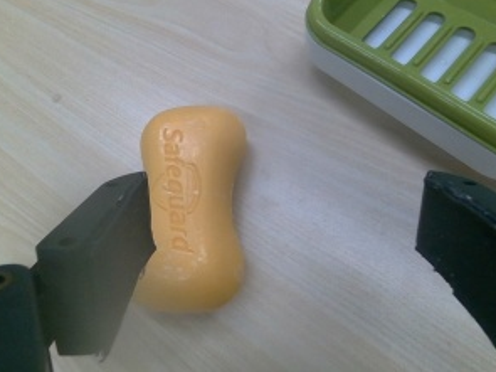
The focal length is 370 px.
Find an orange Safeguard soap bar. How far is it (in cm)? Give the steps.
Pixel: (194, 212)
Edge pixels: (189, 310), (192, 107)
Apparent span = sqrt((192 - 189)**2 + (310 - 107)**2) = 203 px
Real span ~ 8.8 cm
Distance = focal length * real span / apparent span = 370 * 8.8 / 203 = 16.0 cm
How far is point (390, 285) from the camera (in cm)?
15.5
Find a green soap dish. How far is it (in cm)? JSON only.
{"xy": [485, 61], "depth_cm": 18.1}
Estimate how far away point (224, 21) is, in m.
0.225
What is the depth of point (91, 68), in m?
0.225
